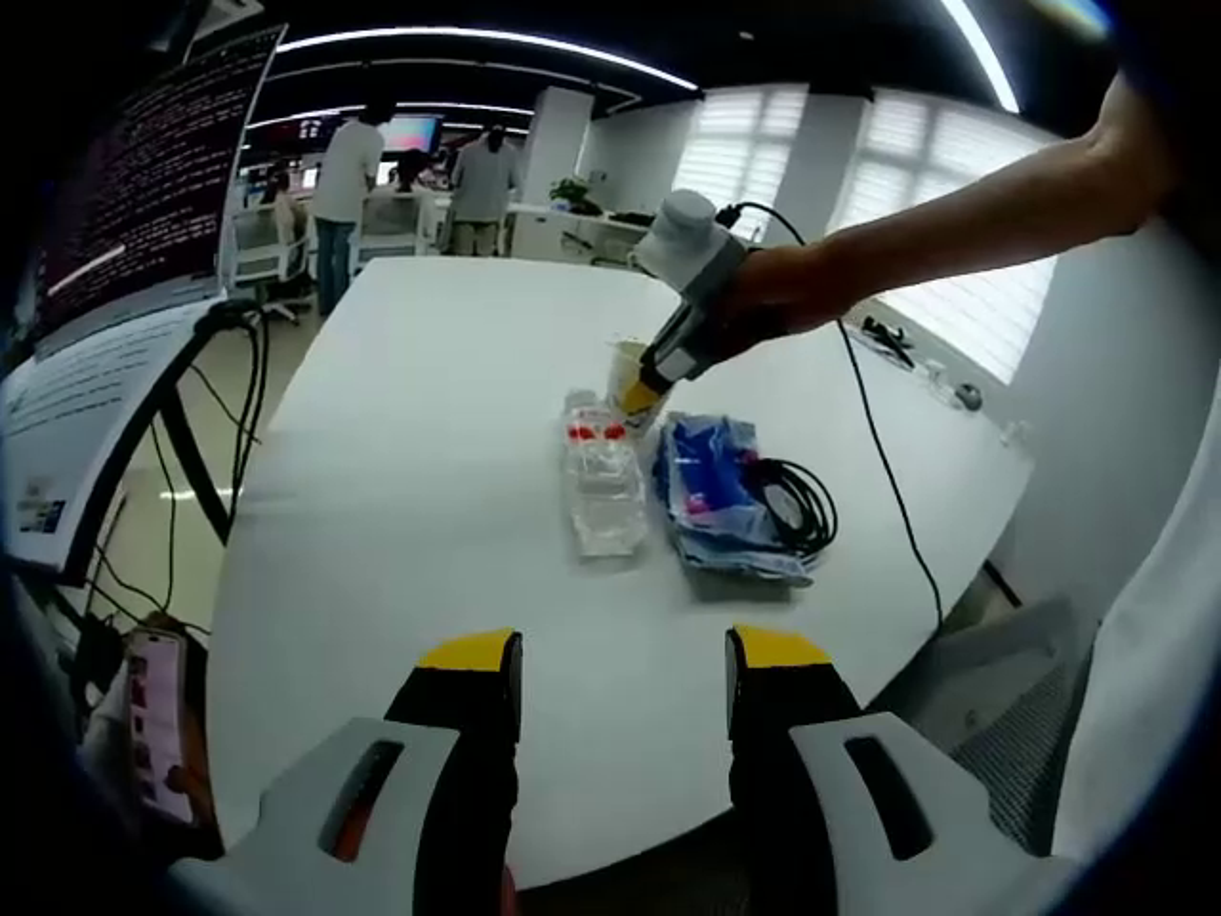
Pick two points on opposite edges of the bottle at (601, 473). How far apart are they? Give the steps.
Real span ~ 5.7 cm
Edge pixels: (565, 476), (639, 470)
Apparent span = sqrt((639 - 565)**2 + (476 - 470)**2) = 74 px
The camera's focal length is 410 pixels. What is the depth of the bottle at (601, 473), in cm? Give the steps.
Depth = focal length * real span / apparent span = 410 * 5.7 / 74 = 31.6 cm
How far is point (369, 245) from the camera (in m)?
1.93
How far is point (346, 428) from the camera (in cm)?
32.1
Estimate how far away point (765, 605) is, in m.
0.28
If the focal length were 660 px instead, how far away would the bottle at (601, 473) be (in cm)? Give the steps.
Depth = focal length * real span / apparent span = 660 * 5.7 / 74 = 50.8 cm
